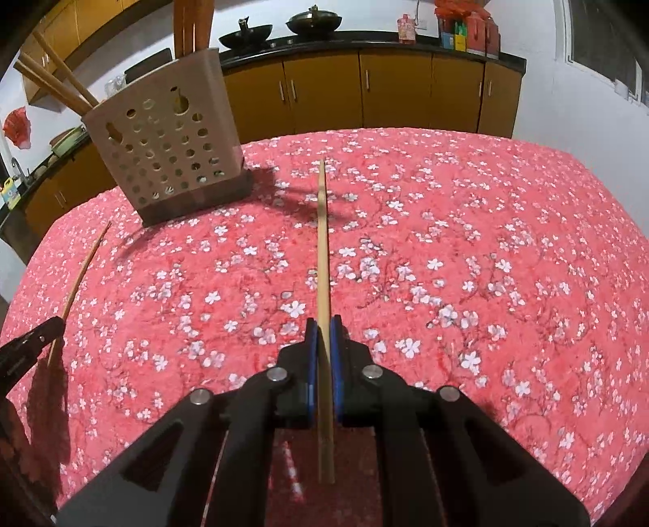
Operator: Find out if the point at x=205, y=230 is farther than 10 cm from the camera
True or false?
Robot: True.
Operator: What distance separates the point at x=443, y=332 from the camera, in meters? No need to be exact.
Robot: In this image, the depth of the point at x=443, y=332 is roughly 0.12 m.
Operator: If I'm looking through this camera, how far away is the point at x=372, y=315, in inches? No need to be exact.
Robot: The point at x=372, y=315 lies at roughly 5 in from the camera.
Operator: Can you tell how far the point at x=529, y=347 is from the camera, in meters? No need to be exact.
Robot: Measured from the camera, the point at x=529, y=347 is 0.10 m away.
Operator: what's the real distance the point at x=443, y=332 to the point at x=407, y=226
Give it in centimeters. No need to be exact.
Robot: The vector from the point at x=443, y=332 to the point at x=407, y=226 has a length of 9 cm.
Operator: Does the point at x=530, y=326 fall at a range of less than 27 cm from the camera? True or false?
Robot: True.
